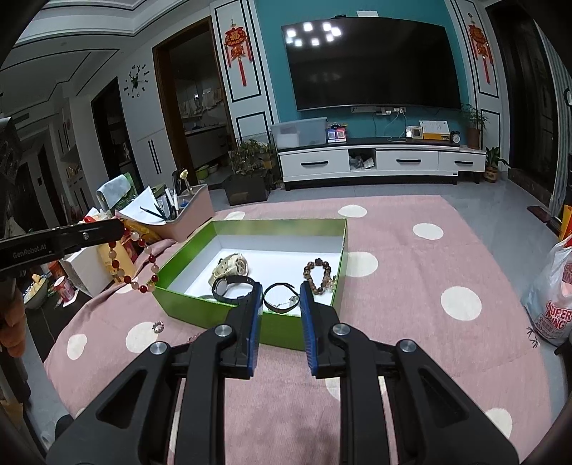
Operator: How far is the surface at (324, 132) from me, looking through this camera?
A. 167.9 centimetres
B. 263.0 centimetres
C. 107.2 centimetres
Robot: A
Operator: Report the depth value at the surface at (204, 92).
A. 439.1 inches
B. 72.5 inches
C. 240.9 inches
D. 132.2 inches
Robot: D
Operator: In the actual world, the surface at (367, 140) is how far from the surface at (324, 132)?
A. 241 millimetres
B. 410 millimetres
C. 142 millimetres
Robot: B
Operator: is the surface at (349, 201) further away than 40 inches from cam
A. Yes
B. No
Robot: B
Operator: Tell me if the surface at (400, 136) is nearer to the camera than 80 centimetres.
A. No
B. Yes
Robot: A
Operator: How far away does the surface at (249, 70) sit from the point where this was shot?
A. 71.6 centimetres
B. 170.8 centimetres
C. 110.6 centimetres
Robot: B
